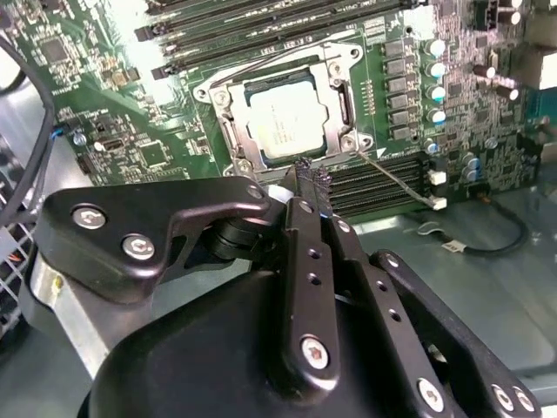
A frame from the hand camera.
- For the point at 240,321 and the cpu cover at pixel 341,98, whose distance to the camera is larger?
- The cpu cover at pixel 341,98 is farther.
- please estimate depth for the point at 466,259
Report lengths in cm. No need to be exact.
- Approximately 21 cm.
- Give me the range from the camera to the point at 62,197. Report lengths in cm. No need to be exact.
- Somewhere near 7 cm.
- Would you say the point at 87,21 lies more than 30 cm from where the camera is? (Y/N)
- N
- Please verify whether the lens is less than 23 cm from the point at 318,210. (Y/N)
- Y
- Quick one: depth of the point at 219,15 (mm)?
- Maybe 186 mm.
